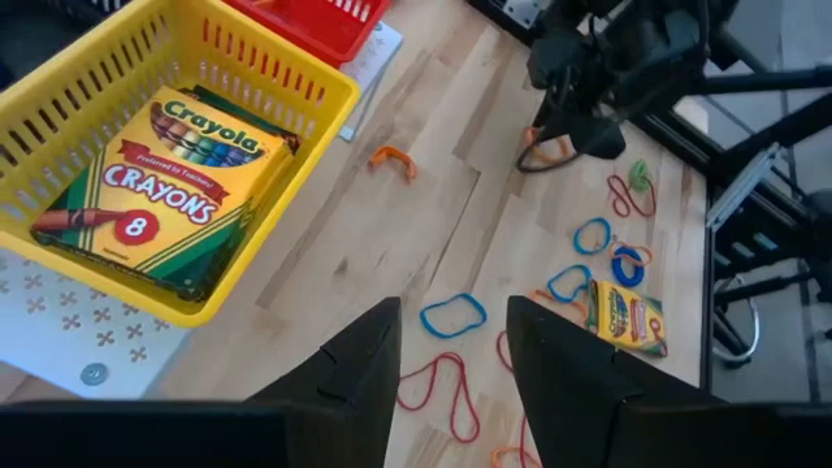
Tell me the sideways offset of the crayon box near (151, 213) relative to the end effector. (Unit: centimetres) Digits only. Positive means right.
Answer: -13.5
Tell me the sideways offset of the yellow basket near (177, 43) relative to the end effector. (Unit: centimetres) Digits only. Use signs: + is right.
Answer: -14.5
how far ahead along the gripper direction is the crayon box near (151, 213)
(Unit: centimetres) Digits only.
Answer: 9.0
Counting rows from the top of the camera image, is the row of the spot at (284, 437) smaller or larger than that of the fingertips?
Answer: larger
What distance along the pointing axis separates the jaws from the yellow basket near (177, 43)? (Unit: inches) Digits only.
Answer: 6.2
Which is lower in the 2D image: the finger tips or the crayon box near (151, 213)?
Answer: the finger tips
